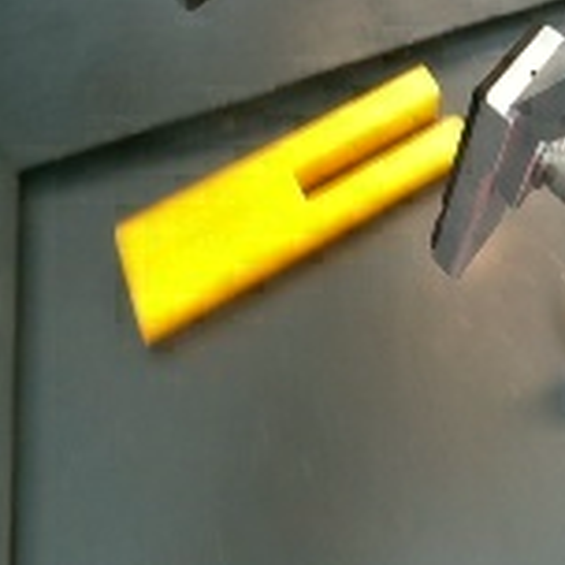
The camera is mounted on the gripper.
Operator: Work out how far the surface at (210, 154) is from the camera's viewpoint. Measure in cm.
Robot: 27.3
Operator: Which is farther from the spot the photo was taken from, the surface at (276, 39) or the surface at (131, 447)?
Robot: surface at (276, 39)
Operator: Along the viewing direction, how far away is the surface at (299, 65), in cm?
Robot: 27.4
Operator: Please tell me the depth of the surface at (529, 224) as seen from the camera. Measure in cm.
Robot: 24.4
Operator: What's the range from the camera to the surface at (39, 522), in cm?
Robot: 20.9
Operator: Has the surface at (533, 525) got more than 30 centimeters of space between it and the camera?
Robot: no
